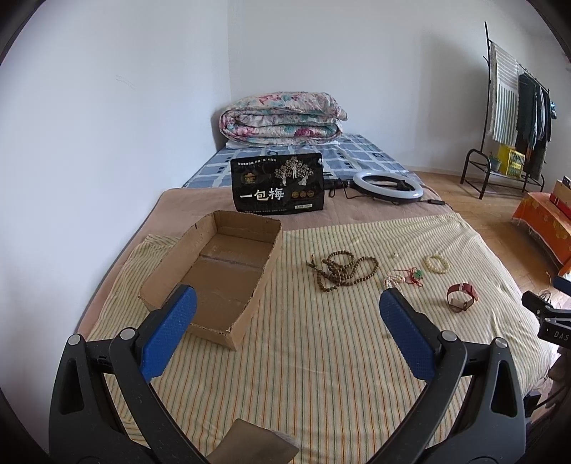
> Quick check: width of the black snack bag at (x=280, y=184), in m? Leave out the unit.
0.151
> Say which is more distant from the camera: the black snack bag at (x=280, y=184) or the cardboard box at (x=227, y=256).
black snack bag
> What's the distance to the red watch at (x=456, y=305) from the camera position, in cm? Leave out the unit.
29.3
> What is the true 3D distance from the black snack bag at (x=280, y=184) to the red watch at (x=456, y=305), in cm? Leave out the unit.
49.0
